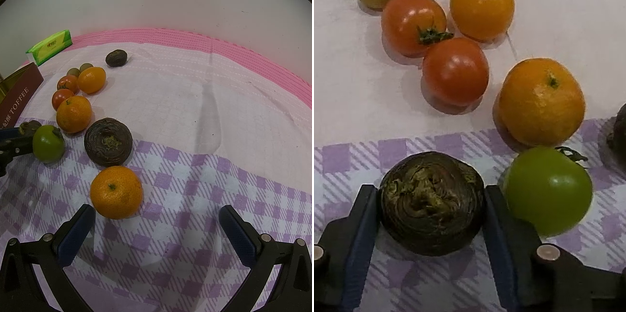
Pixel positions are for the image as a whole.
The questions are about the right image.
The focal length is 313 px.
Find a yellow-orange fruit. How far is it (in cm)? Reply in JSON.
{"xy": [482, 5], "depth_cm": 14.7}
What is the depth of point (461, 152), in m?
0.142
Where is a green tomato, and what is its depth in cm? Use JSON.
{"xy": [549, 190], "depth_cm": 10.6}
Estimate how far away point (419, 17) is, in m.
0.141
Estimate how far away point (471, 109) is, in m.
0.151
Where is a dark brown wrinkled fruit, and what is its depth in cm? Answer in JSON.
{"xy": [433, 218], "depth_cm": 10.1}
